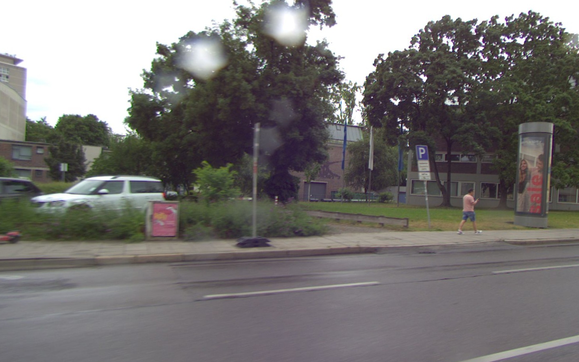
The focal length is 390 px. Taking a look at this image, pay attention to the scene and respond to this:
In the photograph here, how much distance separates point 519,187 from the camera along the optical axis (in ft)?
58.6

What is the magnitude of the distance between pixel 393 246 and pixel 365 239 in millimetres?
857

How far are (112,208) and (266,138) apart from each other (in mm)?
11289

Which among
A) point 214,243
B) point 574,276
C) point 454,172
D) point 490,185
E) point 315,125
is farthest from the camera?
point 490,185

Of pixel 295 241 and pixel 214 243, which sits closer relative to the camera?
pixel 214 243

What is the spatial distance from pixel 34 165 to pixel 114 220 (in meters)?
57.8

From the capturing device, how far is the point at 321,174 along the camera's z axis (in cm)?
6504

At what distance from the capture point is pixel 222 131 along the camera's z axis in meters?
25.2

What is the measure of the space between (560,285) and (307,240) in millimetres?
6104

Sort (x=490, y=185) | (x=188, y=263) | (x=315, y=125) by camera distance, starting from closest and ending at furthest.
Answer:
(x=188, y=263) → (x=315, y=125) → (x=490, y=185)

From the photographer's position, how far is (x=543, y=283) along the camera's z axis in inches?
258

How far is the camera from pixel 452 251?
10461 millimetres

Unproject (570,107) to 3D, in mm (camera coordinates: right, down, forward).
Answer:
(21335, -5377, 28224)

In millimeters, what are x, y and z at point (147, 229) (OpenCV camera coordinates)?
(-3807, 1258, 10707)

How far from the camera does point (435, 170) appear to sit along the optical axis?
34.7 meters

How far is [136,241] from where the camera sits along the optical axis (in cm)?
1004

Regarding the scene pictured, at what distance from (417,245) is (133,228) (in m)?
8.02

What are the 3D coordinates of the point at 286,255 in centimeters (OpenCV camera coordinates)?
(-7, 179, 963)

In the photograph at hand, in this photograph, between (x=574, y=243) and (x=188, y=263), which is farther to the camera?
(x=574, y=243)

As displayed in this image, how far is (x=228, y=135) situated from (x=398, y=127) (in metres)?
19.2

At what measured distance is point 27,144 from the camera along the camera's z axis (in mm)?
58882

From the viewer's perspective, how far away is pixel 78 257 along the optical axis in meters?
8.11
